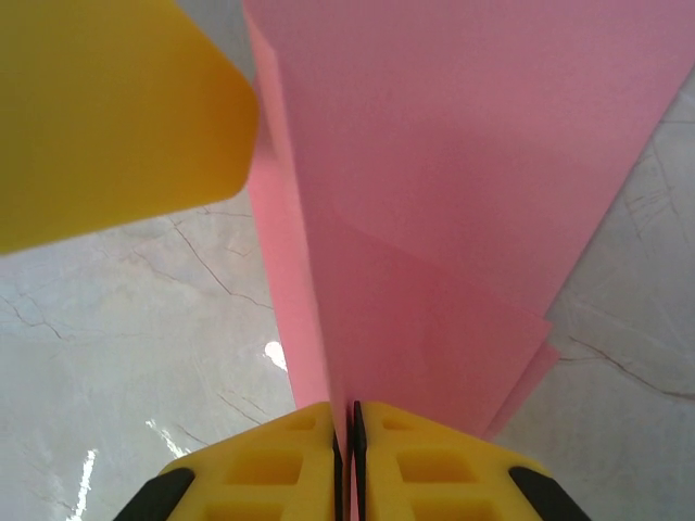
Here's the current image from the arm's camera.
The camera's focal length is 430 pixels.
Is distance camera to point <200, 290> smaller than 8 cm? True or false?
false
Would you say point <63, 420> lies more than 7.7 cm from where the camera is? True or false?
true
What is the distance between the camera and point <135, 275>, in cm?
14.5 cm
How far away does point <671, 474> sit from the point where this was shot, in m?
0.080 m
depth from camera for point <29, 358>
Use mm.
175 mm
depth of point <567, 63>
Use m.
0.082 m
